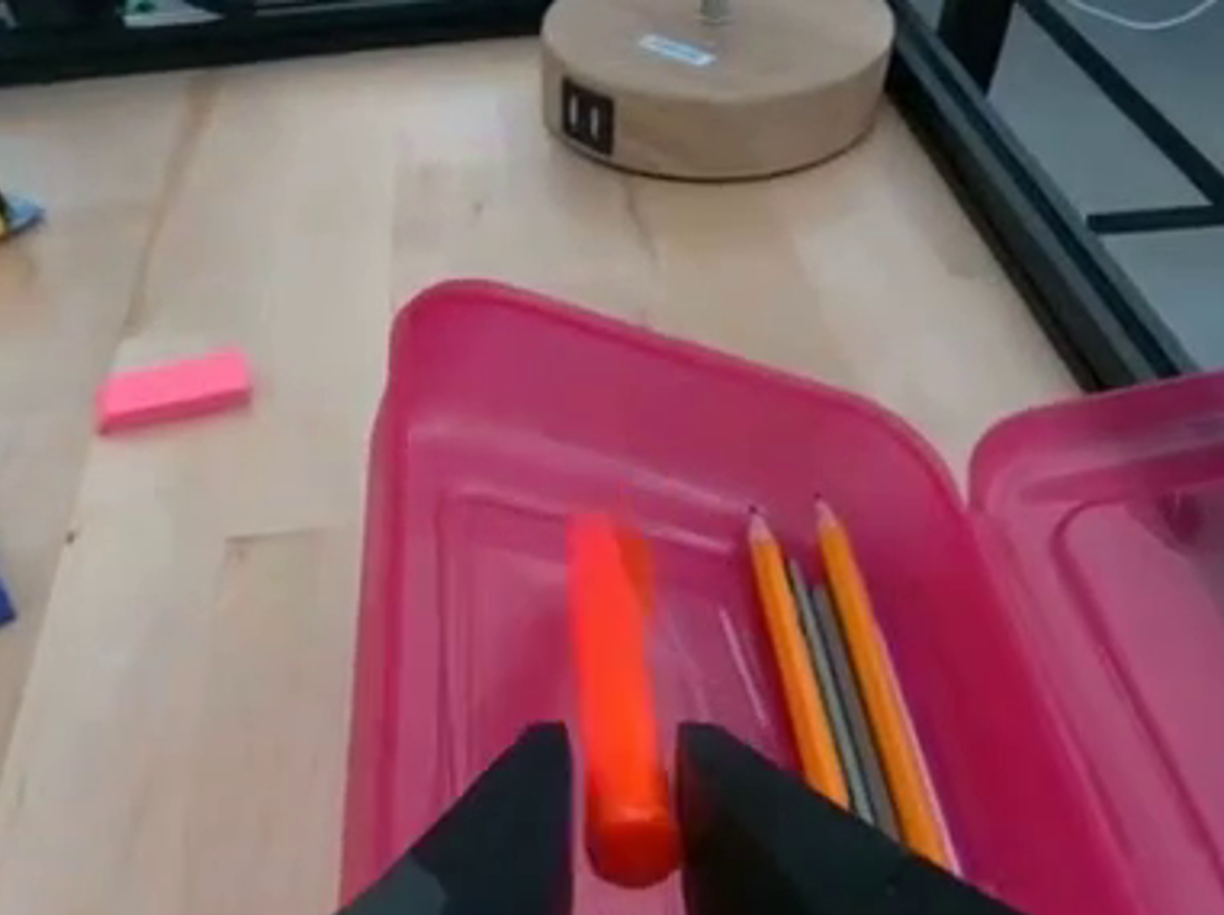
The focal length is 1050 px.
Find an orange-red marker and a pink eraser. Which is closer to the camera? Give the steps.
Orange-red marker: at (612, 723), depth ~ 11.2 cm
Pink eraser: at (178, 386), depth ~ 32.6 cm
Compare the depths: 11.2 < 32.6
Closer: orange-red marker
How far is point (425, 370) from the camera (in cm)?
21.7
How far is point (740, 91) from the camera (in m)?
0.374
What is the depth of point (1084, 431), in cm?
25.5
